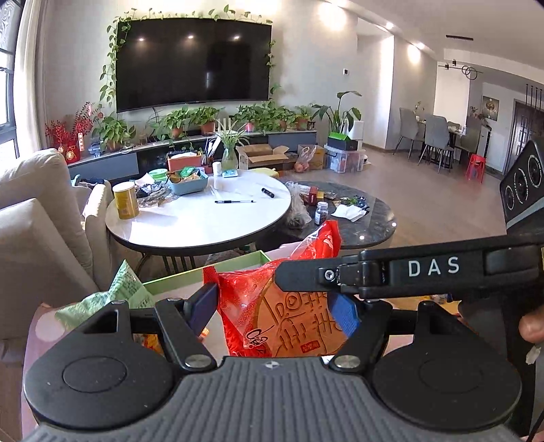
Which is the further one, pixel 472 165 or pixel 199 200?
pixel 472 165

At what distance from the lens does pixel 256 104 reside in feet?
8.332

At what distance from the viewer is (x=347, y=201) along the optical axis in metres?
1.173

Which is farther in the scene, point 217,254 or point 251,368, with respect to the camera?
point 217,254

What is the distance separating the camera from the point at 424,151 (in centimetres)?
374.7

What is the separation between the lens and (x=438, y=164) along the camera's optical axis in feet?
12.449

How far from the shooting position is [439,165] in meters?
3.534

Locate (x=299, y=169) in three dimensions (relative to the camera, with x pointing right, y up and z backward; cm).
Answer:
(29.3, 61.1, -260.4)

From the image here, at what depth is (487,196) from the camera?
2788 mm

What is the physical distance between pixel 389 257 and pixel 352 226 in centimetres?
93.8

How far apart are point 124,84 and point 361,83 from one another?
3.149 metres

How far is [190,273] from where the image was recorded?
33.6 centimetres

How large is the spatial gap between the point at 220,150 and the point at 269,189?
0.413 meters

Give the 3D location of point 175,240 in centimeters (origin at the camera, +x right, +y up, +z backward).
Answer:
(-28.2, -3.6, -71.3)

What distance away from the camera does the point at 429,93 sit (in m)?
3.980

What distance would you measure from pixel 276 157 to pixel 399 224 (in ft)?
4.116

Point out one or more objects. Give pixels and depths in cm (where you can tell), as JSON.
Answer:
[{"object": "pen", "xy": [231, 201], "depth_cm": 94.9}, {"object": "yellow can", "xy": [126, 201], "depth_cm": 80.2}, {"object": "red snack bag", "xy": [272, 306]}, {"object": "green-rimmed box", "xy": [238, 262], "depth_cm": 37.2}]

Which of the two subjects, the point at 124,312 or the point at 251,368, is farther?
the point at 124,312
